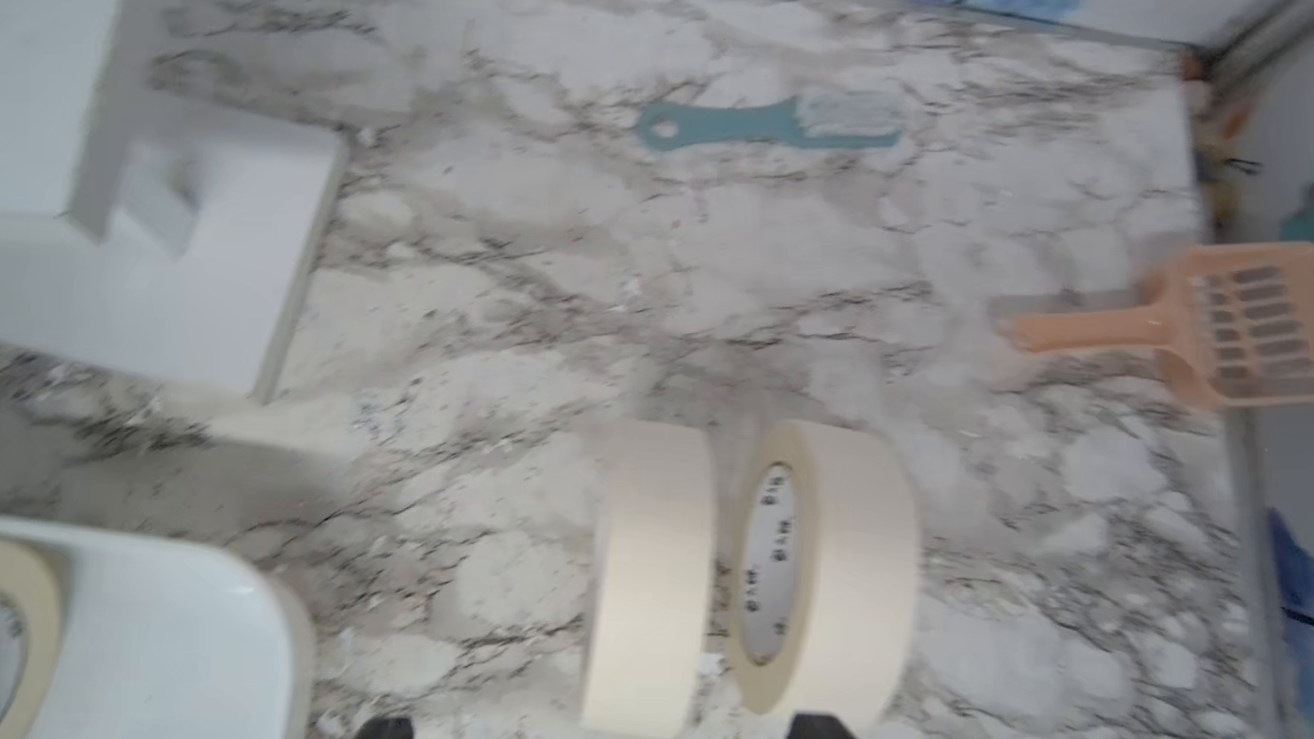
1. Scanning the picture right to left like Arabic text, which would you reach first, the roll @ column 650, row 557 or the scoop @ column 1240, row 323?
The scoop.
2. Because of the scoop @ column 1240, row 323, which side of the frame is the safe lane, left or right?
Left.
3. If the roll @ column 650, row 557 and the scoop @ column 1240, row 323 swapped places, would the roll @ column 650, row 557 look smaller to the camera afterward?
Yes.
